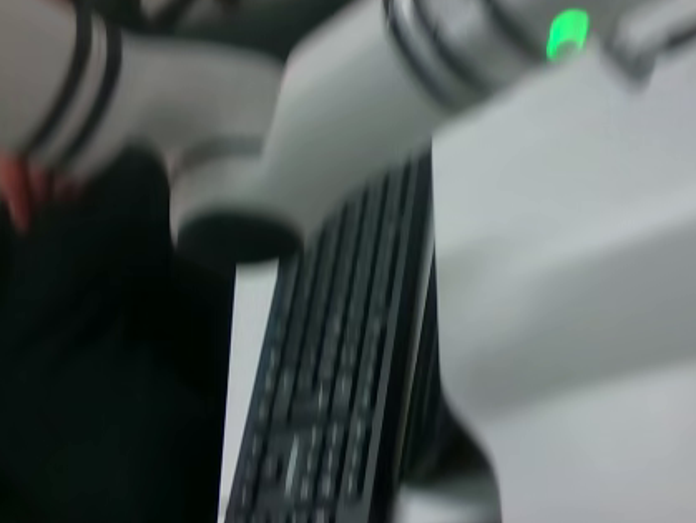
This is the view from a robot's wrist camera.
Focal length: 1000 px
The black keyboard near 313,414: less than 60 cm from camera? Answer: yes
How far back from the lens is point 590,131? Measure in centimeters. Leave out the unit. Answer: 43.2
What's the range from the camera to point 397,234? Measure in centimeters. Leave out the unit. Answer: 47.1
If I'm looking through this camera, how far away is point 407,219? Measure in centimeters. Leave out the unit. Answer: 46.6
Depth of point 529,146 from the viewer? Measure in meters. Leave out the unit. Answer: 0.450
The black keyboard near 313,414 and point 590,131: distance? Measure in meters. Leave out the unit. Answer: 0.176
